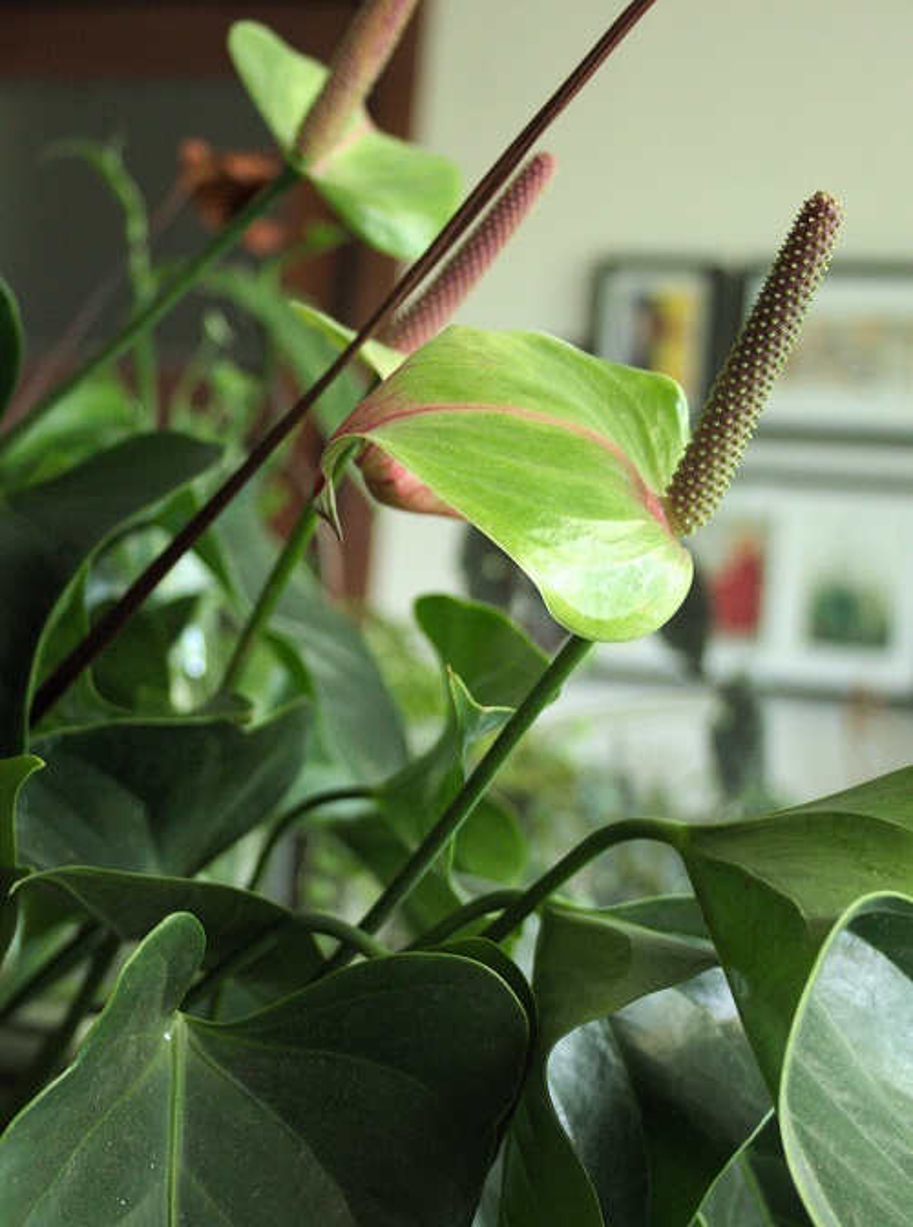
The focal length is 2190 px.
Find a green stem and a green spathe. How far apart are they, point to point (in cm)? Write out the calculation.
Green stem: at (472, 789), depth ≈ 55.5 cm
Green spathe: at (543, 466), depth ≈ 51.7 cm
Offset in the image plane ≈ 8.1 cm
Depth offset = 55.5 − 51.7 = 3.8 cm
Total distance = √(offset in the image plane² + depth offset²) = √(8.1² + 3.8²) = 8.9 cm
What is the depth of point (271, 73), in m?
0.80
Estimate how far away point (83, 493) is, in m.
0.64
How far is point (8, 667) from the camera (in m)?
0.59
